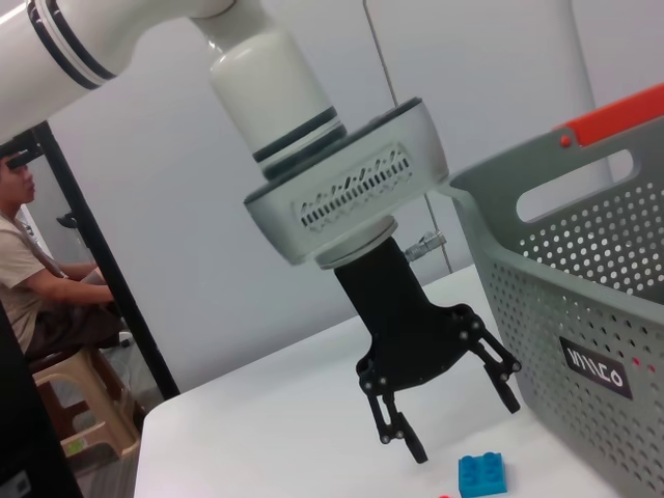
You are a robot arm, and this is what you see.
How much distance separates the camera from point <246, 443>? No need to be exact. around 24 in
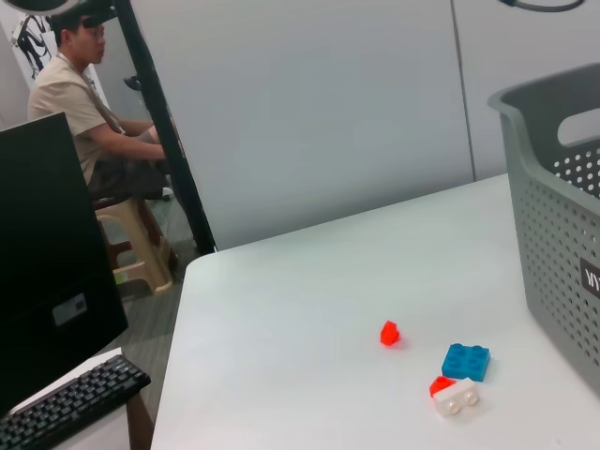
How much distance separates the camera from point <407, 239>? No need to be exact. around 27 in
